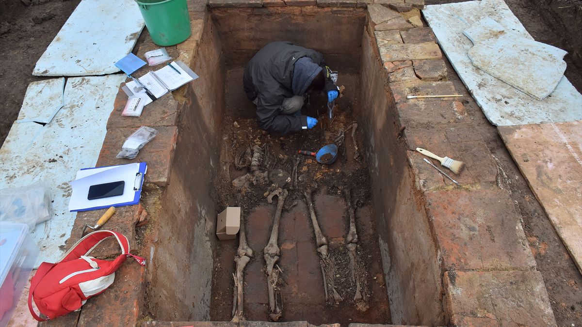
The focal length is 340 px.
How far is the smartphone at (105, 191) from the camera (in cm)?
263.7
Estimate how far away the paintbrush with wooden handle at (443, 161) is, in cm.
263.9
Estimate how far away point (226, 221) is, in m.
3.73
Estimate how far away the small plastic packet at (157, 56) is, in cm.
373.2
